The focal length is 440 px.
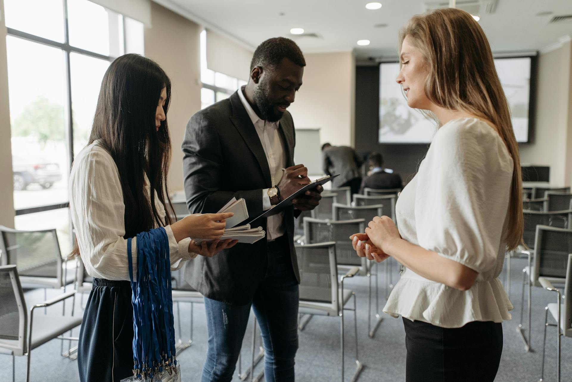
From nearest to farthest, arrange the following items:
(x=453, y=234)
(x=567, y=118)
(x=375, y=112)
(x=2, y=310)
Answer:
(x=453, y=234) → (x=2, y=310) → (x=567, y=118) → (x=375, y=112)

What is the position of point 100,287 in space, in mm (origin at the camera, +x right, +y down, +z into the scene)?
(-558, 291, 1322)

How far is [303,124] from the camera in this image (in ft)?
35.4

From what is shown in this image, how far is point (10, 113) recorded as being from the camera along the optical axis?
4.40 m

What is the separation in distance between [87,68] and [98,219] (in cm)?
524

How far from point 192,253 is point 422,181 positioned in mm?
822

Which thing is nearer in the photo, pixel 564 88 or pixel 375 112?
pixel 564 88

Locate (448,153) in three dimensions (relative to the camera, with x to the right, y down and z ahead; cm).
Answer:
(34, -8, 91)

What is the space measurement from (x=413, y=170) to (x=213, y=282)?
11.4 metres

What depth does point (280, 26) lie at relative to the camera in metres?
8.06

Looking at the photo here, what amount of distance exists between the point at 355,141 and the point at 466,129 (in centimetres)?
1182

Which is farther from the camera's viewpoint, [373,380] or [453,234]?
[373,380]

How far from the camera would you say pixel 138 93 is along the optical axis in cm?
132

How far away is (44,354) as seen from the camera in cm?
310

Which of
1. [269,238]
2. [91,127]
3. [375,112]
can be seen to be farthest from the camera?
[375,112]

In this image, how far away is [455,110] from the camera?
1.02 meters

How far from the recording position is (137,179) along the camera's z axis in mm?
1336

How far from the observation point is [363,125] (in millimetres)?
12398

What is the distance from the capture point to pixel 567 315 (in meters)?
2.28

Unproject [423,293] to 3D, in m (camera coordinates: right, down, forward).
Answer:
(0.32, 0.24, 1.03)

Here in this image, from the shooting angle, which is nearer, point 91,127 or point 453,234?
point 453,234

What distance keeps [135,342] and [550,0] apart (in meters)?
7.60

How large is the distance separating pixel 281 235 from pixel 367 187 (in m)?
4.83
